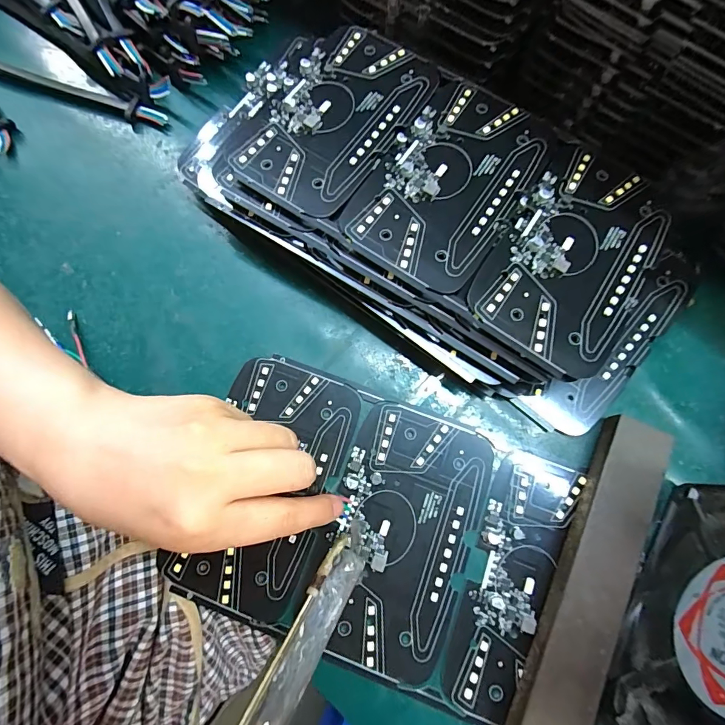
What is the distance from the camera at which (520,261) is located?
0.704ft

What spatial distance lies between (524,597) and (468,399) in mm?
106

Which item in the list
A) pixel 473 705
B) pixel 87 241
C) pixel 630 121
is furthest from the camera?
pixel 87 241

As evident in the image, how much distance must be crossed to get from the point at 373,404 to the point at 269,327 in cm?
8.1

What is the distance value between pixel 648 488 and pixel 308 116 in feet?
0.901

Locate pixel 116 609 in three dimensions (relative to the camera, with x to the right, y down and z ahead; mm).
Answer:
(-166, 167, 272)

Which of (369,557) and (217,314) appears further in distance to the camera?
(217,314)

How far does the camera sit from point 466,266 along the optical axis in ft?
0.699

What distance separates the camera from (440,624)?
20.7 centimetres

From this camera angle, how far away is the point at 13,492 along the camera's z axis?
20.0cm

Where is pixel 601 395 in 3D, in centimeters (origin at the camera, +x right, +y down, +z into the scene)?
(13.7, 1.9, 23.1)

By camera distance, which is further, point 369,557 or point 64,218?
point 64,218

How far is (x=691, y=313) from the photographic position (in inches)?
9.68

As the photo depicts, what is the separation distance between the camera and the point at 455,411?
0.775 ft

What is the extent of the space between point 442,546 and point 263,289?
18.5 cm

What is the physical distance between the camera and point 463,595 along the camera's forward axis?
0.689 ft

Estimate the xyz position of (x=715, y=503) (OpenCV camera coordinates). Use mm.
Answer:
(171, 69, 196)

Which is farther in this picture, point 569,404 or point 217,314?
point 217,314

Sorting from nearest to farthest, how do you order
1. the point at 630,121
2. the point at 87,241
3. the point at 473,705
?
the point at 473,705 < the point at 630,121 < the point at 87,241

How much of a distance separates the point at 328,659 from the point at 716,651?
0.541 feet

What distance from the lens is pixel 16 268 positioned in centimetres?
26.0

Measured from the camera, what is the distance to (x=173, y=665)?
0.296 m

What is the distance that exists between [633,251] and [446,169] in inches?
4.37
